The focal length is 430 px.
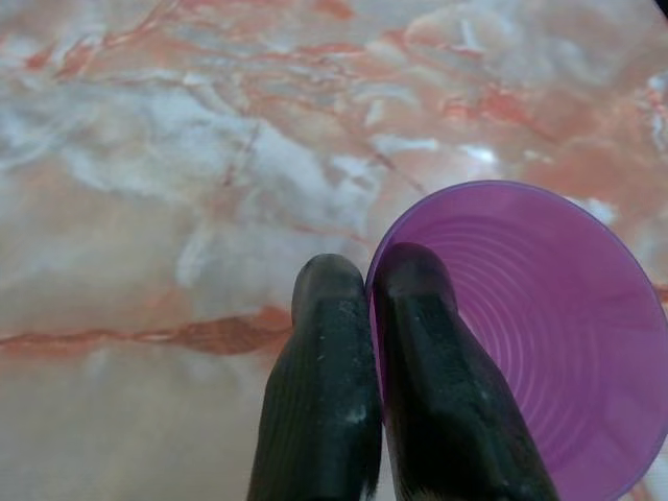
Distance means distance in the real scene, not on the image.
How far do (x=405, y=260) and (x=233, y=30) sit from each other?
0.231 meters

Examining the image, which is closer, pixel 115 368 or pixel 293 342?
pixel 293 342

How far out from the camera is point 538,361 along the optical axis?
125 mm

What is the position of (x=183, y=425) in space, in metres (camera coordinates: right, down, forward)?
(-0.058, 0.065, 0.158)

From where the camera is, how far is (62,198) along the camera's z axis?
0.193 metres

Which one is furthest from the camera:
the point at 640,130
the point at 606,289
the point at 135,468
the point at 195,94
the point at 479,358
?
the point at 640,130

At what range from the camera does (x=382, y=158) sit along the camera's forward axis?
0.228 metres

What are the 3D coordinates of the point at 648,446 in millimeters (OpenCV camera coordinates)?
(66, 41, 90)

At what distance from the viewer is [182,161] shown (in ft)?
0.689

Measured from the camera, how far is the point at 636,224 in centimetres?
23.2

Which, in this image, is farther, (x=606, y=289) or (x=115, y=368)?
(x=115, y=368)

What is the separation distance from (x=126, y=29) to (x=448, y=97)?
0.195 metres

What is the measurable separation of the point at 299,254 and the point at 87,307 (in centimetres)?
9.0

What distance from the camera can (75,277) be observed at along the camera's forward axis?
0.177m

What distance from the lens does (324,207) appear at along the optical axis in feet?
0.685

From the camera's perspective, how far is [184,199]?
0.200m

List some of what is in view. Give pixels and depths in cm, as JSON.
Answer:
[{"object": "purple cup", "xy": [542, 344], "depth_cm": 12.5}]

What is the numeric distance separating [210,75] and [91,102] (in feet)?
0.209
